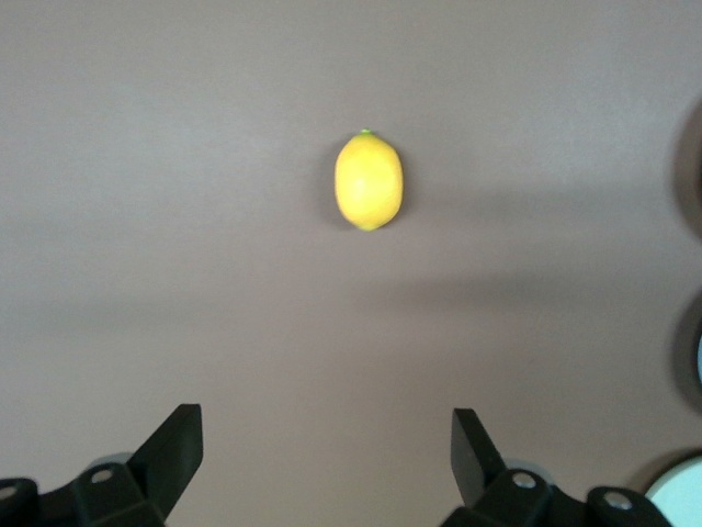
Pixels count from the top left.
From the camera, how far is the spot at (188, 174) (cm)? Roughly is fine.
roughly 43 centimeters

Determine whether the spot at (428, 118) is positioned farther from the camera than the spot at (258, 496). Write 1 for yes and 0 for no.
0

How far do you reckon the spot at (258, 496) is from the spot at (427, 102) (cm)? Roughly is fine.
roughly 49 centimeters

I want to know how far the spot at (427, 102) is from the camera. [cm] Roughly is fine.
roughly 41 centimeters

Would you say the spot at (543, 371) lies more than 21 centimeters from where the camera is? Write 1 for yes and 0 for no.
1

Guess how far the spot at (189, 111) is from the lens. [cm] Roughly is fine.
roughly 42 centimeters

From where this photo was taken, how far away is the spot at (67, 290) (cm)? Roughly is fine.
roughly 46 centimeters

